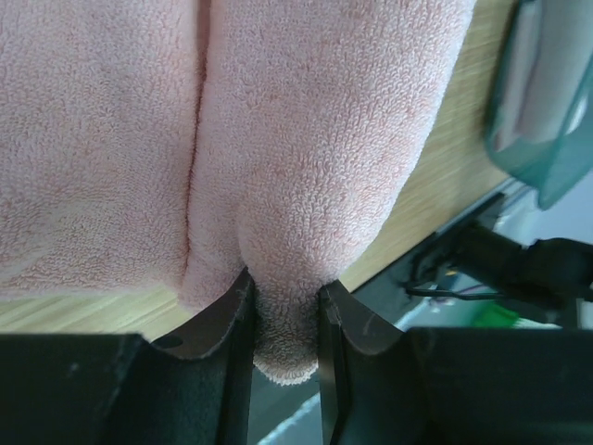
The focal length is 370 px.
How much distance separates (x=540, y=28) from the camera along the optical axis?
0.302 m

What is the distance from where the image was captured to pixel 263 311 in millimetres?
124

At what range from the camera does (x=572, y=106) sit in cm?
30.3

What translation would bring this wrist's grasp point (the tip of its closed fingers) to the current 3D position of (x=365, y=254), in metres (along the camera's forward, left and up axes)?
(0.169, -0.063, -0.008)

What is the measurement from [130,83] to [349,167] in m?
0.083

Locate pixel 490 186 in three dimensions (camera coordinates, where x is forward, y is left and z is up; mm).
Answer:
(458, -245, 48)

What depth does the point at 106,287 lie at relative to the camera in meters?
0.156

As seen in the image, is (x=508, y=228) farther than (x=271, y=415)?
Yes

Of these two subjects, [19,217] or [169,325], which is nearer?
[169,325]

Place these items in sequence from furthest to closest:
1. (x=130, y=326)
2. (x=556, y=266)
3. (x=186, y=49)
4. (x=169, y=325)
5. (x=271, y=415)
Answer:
(x=556, y=266), (x=271, y=415), (x=130, y=326), (x=186, y=49), (x=169, y=325)

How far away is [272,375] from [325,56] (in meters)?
0.110

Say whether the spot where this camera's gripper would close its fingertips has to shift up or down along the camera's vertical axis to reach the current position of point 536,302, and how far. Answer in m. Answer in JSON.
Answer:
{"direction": "down", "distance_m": 0.059}

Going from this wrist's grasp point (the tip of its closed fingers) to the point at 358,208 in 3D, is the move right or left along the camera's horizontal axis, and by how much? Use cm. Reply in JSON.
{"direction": "right", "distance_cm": 2.4}

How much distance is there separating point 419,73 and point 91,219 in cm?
13.0

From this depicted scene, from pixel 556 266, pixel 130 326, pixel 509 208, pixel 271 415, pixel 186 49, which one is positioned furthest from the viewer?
pixel 509 208

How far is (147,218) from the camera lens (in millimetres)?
150

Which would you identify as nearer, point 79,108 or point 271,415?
point 79,108

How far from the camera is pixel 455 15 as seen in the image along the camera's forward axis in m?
0.117

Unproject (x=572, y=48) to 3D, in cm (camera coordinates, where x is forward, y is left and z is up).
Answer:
(29.2, -22.3, 14.3)

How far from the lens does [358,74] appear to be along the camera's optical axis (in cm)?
11.5

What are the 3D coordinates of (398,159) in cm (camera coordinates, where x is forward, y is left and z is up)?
(12.4, -3.5, 2.2)

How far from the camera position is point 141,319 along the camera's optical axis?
0.187 m

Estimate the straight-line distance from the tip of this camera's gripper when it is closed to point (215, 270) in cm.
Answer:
3.1

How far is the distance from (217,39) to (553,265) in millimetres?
375

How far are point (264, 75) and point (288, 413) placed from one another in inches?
12.80

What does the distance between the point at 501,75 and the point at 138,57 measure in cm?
32.7

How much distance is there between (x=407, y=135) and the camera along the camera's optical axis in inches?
4.82
